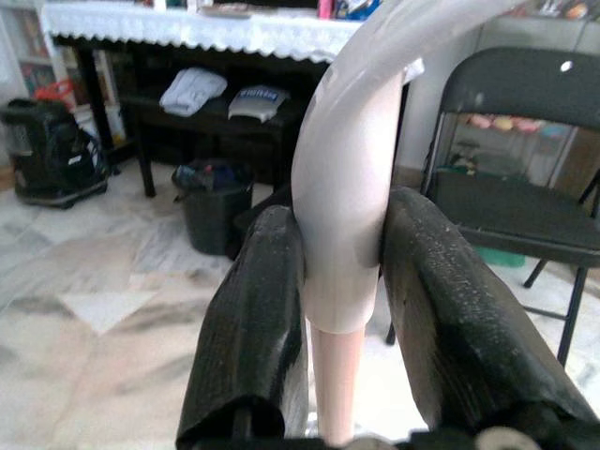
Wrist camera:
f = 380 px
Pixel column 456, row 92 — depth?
Approximately 96.7 cm
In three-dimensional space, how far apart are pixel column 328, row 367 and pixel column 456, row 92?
Approximately 100.6 cm
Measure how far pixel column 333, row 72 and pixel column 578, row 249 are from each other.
Approximately 94.8 cm
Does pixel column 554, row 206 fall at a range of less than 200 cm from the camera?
Yes
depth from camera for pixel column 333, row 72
Approximately 6.8 cm
